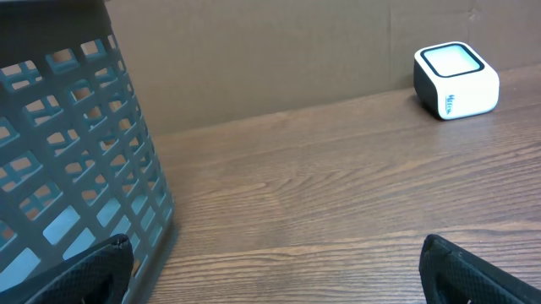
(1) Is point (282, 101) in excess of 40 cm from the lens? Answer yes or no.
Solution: yes
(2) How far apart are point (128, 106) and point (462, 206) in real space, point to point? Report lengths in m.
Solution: 0.370 m
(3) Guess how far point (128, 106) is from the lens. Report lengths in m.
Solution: 0.279 m
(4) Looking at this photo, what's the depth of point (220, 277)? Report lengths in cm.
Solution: 29.3 cm
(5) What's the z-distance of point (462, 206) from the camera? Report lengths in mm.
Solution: 295 mm
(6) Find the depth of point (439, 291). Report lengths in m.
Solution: 0.080 m
